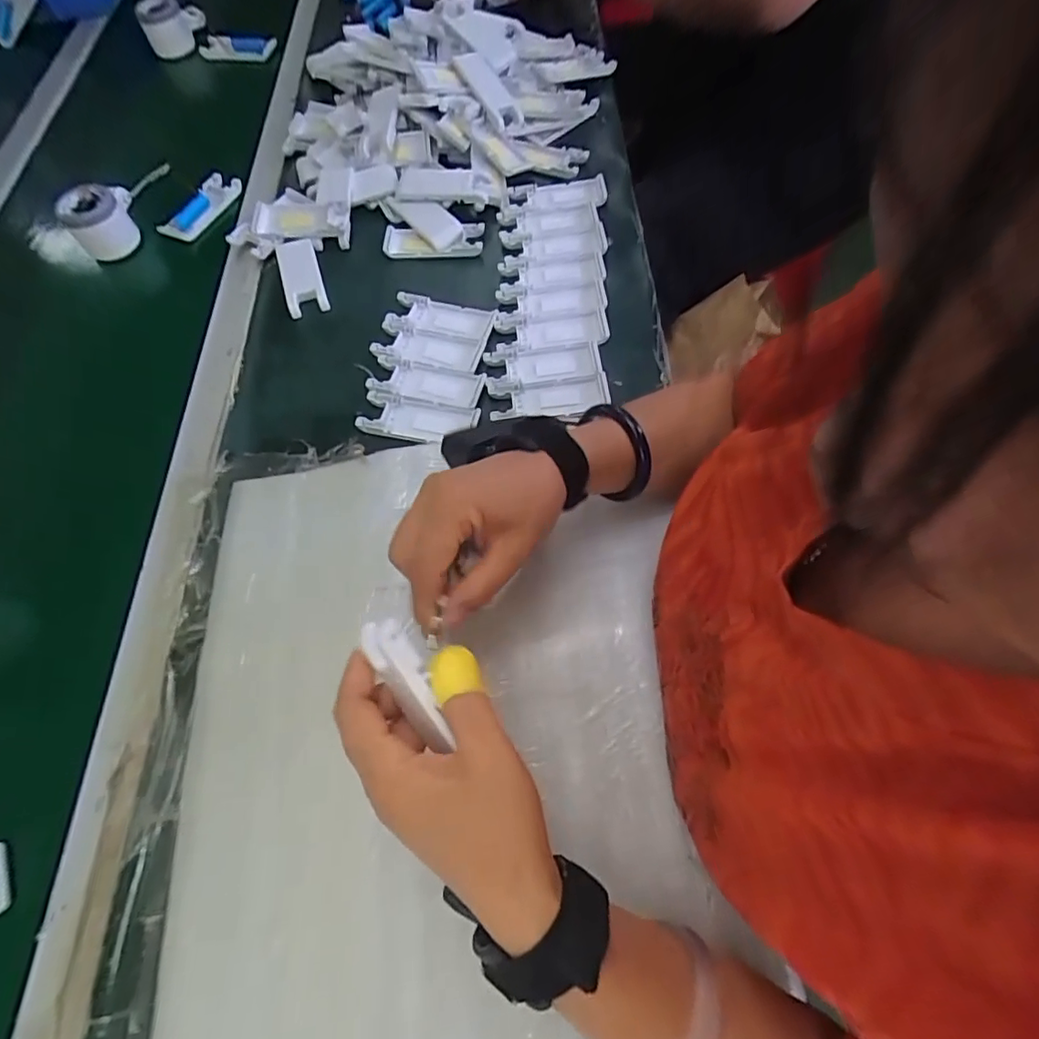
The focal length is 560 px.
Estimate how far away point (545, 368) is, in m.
0.51
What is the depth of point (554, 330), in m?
0.52
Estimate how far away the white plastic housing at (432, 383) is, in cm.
51.7
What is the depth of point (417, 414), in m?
0.49
